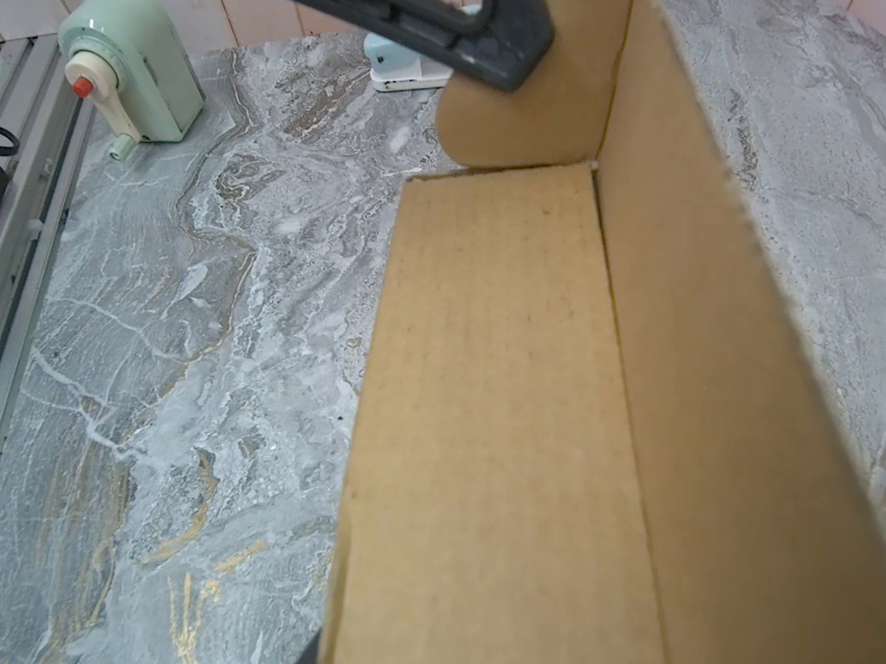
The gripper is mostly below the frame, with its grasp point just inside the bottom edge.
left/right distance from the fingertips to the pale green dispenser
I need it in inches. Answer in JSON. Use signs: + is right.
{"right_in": -10.3}
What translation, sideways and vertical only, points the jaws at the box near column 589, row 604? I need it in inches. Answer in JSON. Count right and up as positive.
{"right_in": 0.5, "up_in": 1.1}
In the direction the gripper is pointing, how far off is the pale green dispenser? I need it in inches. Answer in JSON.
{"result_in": 13.4}
